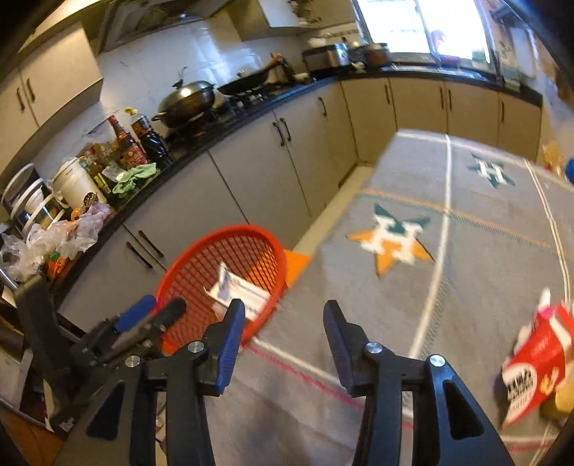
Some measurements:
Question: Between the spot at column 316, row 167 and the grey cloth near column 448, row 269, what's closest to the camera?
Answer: the grey cloth near column 448, row 269

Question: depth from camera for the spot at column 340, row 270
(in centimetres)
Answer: 22.1 centimetres

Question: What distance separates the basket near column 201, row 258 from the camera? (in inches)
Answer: 13.7 inches

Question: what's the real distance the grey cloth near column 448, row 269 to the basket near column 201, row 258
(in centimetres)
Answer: 35.1 centimetres

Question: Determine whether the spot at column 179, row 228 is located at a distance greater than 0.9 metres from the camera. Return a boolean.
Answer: false

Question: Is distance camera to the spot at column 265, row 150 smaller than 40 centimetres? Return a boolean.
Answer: false

